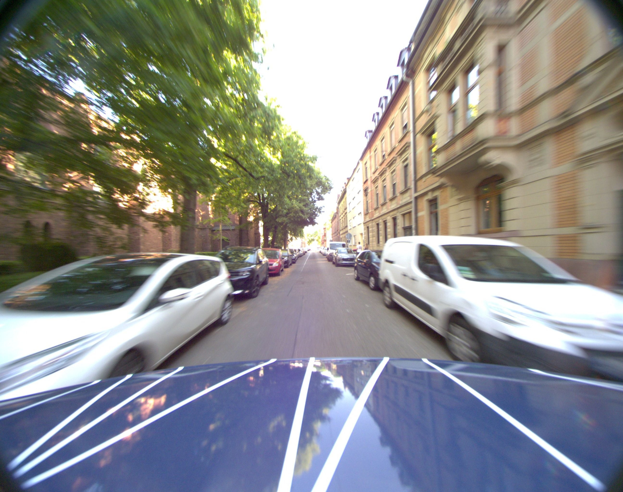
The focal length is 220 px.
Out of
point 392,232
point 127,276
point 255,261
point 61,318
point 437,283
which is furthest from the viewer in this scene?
point 392,232

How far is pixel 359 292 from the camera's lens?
8.25 metres

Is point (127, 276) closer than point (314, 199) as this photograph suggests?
Yes

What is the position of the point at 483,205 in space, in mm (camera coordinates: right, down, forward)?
(6647, -1684, 8533)

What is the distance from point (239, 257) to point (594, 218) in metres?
9.40

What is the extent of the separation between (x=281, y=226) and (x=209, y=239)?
39.2 feet

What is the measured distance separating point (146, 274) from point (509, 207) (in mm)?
9377

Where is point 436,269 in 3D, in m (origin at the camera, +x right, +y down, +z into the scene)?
(1.98, 0.33, 3.50)

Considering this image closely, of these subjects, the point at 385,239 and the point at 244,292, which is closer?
the point at 244,292

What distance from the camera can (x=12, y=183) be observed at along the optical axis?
7.50 metres

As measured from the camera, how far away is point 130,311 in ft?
7.80

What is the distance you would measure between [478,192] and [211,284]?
9778 millimetres

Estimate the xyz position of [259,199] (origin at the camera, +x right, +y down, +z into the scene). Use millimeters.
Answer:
(-7422, -6861, 30592)

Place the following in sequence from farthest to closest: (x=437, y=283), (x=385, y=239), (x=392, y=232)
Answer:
(x=385, y=239)
(x=392, y=232)
(x=437, y=283)

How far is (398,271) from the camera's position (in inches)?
193

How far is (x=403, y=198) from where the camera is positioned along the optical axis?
15053 mm

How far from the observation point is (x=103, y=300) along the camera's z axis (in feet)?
11.2

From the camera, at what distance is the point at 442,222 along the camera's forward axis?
34.8 ft

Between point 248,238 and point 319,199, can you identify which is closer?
point 319,199

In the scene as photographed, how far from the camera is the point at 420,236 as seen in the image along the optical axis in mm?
12915

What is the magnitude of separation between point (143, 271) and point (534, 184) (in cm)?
928

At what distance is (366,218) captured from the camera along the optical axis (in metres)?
25.1

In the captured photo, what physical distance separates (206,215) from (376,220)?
91.9 feet
